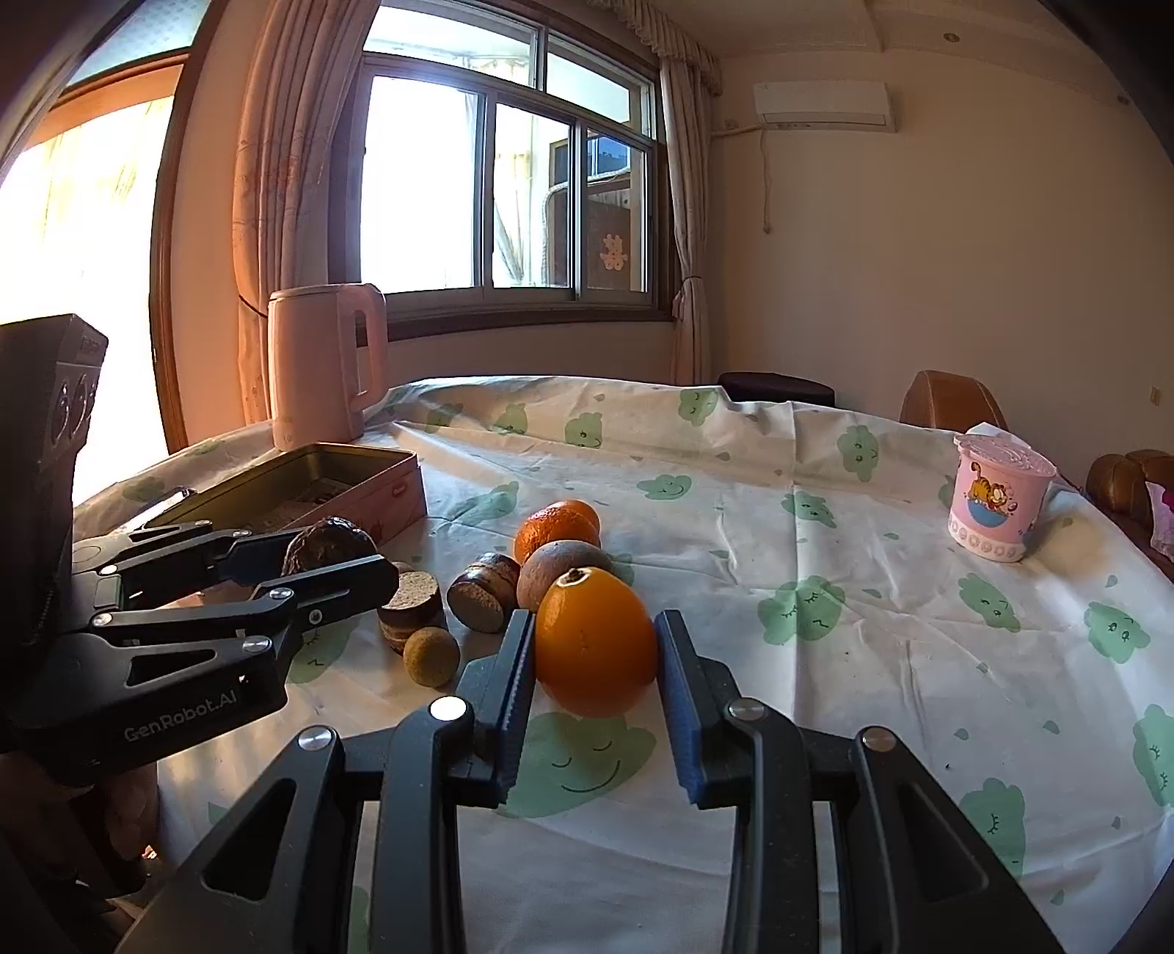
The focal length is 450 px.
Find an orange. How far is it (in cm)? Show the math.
Location: (593, 627)
Edge pixels: (535, 642), (656, 642)
Size in the image = 656 - 535 = 121 px
True size ≈ 3.0 cm
Depth = focal length × true size / size in the image = 450 × 3.0 / 121 = 11.2 cm
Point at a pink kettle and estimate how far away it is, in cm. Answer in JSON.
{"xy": [315, 398], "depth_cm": 48.5}
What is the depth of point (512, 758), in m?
0.07
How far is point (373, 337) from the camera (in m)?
0.49
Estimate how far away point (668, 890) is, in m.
0.10
